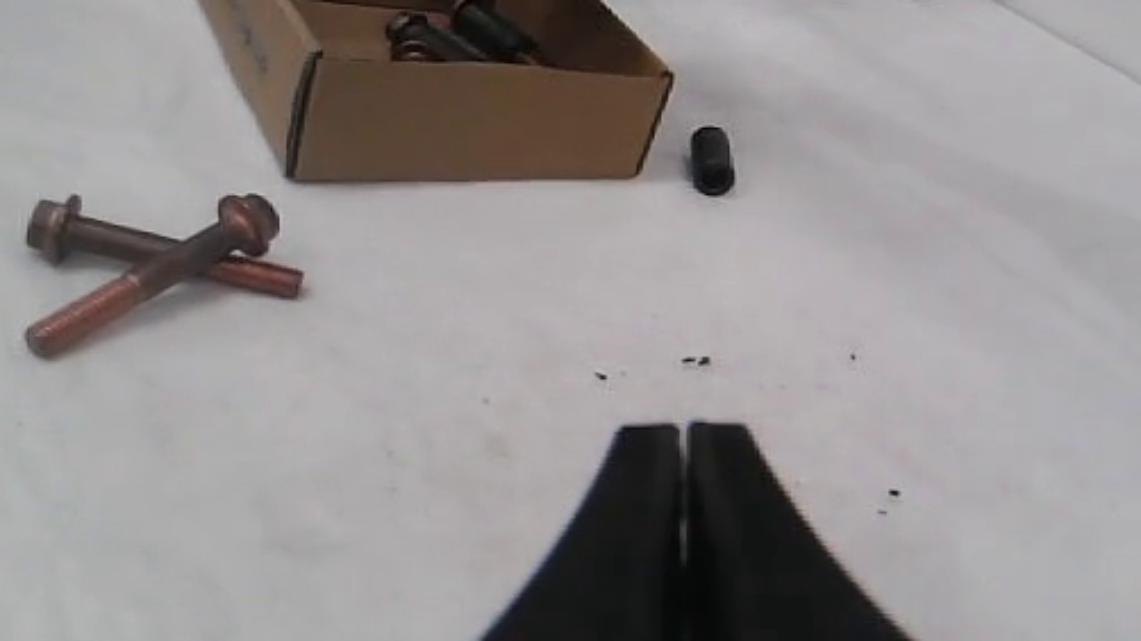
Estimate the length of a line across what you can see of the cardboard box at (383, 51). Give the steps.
Real span: about 18.3 cm
Endpoints: (211, 19), (661, 105)
Apparent span = sqrt((661 - 211)^2 + (105 - 19)^2) = 458 px
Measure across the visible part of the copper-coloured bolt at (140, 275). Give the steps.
Real span: about 7.4 cm
Endpoints: (25, 333), (274, 210)
Apparent span = sqrt((274 - 25)^2 + (333 - 210)^2) = 278 px
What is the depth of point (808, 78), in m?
0.65
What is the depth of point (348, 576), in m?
0.27
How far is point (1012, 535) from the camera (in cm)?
35.7
